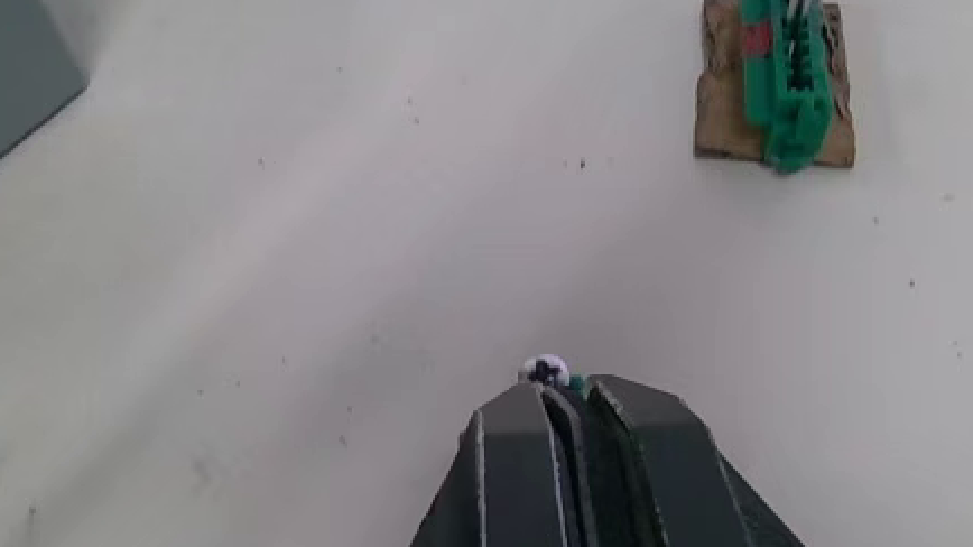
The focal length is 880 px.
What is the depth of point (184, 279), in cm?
14.1
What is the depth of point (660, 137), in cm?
14.9
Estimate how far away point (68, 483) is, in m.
0.126
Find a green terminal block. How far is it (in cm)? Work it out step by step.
Pixel: (783, 52)
Opposite edges: (743, 54), (826, 48)
Apparent span = √((826 - 743)² + (54 - 48)²) = 83 px
Real span ≈ 1.3 cm
Depth = focal length · real span / apparent span = 880 · 1.3 / 83 = 13.8 cm
